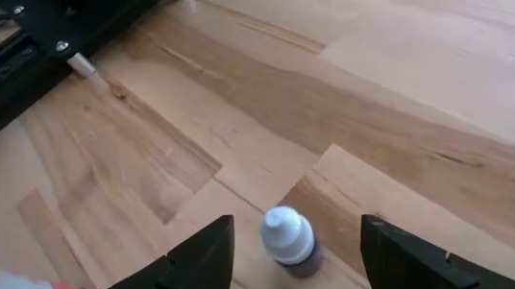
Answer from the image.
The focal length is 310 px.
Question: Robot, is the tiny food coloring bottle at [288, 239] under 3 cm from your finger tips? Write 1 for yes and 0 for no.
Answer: 1

